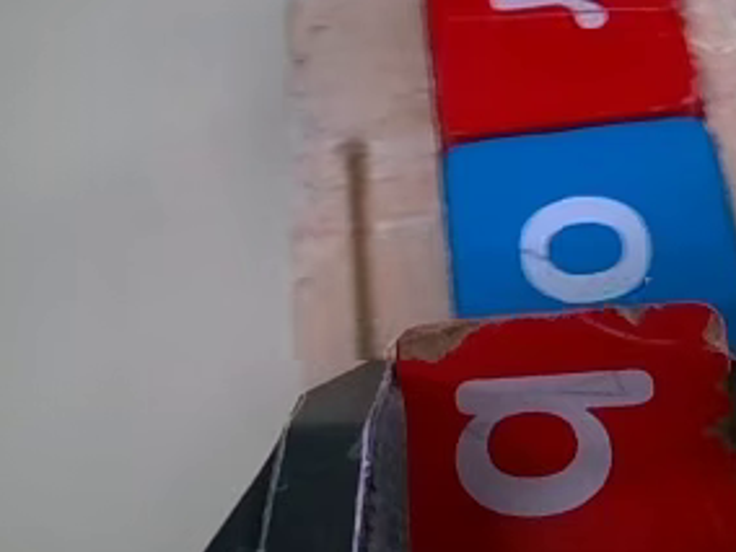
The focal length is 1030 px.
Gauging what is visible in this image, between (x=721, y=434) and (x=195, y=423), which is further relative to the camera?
(x=195, y=423)

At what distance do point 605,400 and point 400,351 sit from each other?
0.020 meters

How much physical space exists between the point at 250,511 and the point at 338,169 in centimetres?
6.2

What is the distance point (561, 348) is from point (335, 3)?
6.6 centimetres

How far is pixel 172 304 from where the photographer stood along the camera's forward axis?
0.125m

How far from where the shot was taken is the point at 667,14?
123mm

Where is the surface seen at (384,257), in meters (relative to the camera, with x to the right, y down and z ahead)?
(0.002, -0.002, 0.118)

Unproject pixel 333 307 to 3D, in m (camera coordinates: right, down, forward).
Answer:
(-0.004, 0.004, 0.117)

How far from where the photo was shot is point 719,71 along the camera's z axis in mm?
122

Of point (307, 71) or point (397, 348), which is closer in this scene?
point (397, 348)

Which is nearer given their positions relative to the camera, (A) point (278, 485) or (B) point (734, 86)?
(A) point (278, 485)

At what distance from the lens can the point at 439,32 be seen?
0.416 ft

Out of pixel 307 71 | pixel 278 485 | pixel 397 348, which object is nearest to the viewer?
pixel 278 485

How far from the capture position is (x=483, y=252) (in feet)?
0.367

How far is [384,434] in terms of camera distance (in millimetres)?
86

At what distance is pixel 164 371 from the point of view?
0.121 m

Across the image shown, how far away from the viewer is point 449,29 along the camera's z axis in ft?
0.416

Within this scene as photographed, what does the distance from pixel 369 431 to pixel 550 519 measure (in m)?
0.021

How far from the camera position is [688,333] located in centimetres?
9.2

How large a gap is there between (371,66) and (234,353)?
4.1 centimetres

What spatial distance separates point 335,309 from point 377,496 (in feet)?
0.141

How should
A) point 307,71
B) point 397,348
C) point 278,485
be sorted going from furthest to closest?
point 307,71 > point 397,348 > point 278,485

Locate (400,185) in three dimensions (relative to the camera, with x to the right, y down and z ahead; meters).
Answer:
(0.004, -0.011, 0.122)
